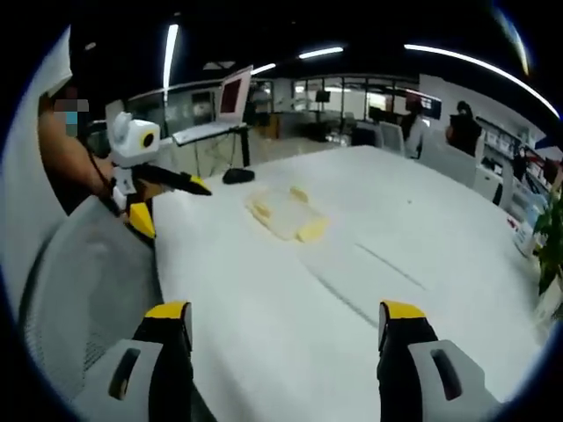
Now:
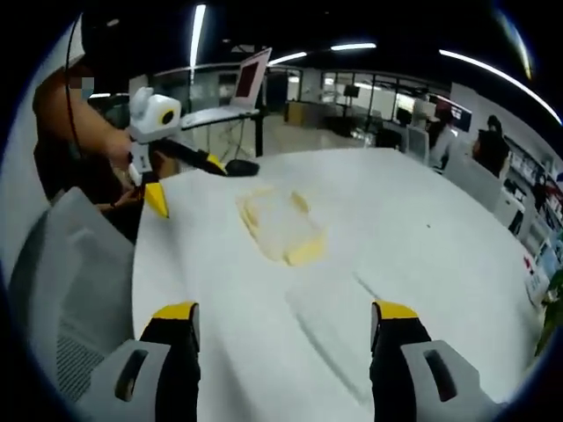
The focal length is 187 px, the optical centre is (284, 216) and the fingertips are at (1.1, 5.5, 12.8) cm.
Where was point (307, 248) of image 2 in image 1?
[315, 229]
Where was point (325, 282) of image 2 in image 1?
[336, 251]
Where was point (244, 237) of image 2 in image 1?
[255, 229]
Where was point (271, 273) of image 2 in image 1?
[288, 250]
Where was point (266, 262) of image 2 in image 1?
[281, 243]
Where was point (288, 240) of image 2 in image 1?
[297, 224]
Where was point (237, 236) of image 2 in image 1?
[248, 230]
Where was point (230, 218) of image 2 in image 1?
[240, 216]
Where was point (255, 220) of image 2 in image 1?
[265, 212]
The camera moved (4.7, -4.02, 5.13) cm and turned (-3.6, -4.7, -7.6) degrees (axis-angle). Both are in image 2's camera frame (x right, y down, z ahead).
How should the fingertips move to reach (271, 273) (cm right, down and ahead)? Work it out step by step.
Match in image 1: (288, 250)
Lens distortion: small
With the camera's turn undone = (288, 250) rotated by (3.6, 4.7, 7.6) degrees = (300, 239)
Parallax in y = 239 - 273 = -34 px
Pixels from centre = 239 - 216 = 23 px
Depth = (focal length * move down - pixels from centre * move ahead) / parallax = (187 * (-4.02) - 23 * 5.13) / (-34) = (-751.74 - 117.99) / (-34) = -869.73 / (-34) = 25.6 cm
Right of the camera ≈ -1.8 cm
Down from the camera ≈ 8.2 cm
Offset = (right, down, depth) - fingertips = (-1.8, 8.2, 25.6) - (1.1, 5.5, 12.8) = (-2.9, 2.7, 12.8) cm
Between the fingers? no
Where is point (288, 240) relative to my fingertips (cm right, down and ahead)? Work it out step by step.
Match in image 1: (297, 224)
Lens distortion: small
With the camera's turn undone = (297, 224) rotated by (3.6, 4.7, 7.6) degrees = (312, 215)
Parallax in y = 215 - 240 = -25 px
Pixels from centre = 215 - 216 = -1 px
Depth = (focal length * move down - pixels from centre * move ahead) / parallax = (187 * (-4.02) - (-1) * 5.13) / (-25) = (-751.74 - (-5.13)) / (-25) = -746.61 / (-25) = 29.9 cm
Right of the camera ≈ 0.8 cm
Down from the camera ≈ 3.9 cm
Offset = (right, down, depth) - fingertips = (0.8, 3.9, 29.9) - (1.1, 5.5, 12.8) = (-0.3, -1.6, 17.1) cm
Between the fingers? no
